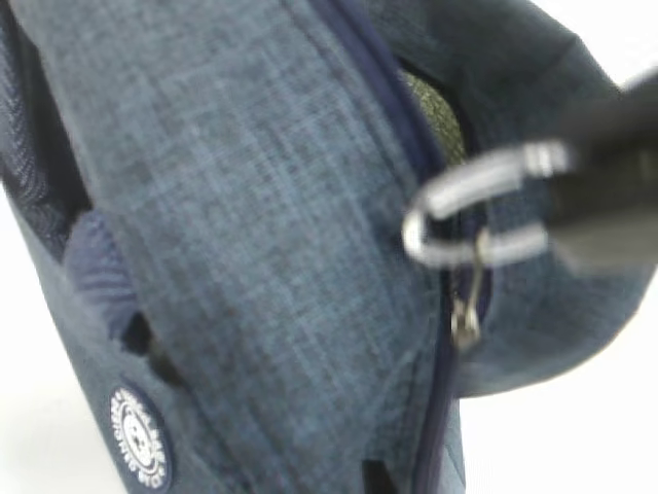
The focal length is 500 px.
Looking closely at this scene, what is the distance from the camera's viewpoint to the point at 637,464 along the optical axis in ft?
0.916

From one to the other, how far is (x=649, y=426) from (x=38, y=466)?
1.064ft

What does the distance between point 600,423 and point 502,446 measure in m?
0.063

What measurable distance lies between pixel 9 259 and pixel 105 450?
126 millimetres

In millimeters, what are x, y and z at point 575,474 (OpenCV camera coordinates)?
(131, 130, 272)

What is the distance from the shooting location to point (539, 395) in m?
0.291

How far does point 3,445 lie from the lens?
0.800ft

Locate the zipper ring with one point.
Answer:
(463,206)

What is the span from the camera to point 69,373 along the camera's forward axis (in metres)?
0.266

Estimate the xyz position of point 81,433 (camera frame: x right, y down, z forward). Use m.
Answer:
(-0.122, 0.099, 0.251)

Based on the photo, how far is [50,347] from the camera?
0.271m

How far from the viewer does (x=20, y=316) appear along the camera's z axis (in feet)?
0.911

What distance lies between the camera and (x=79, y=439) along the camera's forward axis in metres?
0.249

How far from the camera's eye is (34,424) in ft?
0.822

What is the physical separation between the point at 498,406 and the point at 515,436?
0.68 inches
